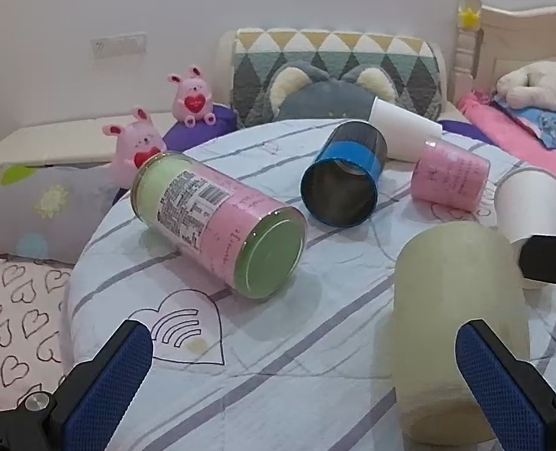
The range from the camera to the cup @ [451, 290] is 15.7 cm.
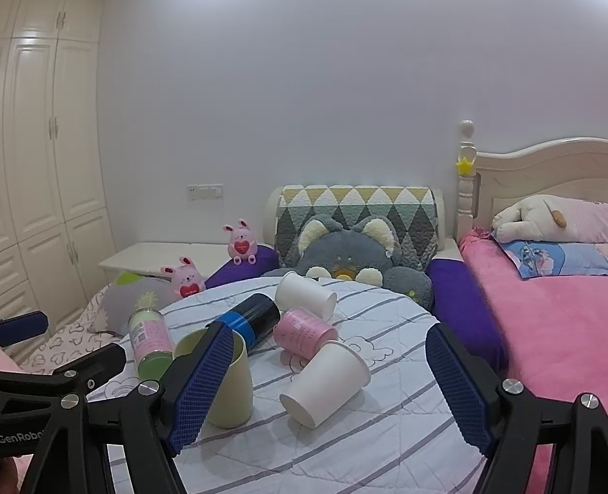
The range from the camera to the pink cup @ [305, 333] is 38.5 cm.
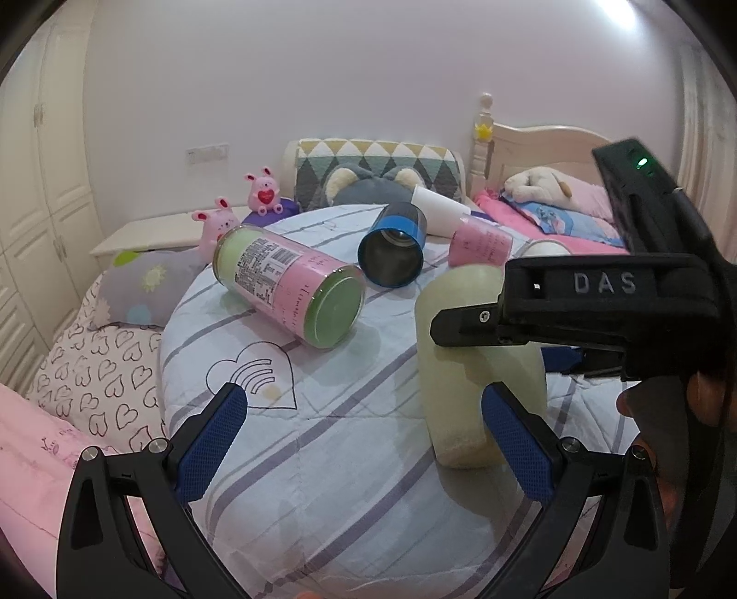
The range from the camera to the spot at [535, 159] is 108.1 cm.
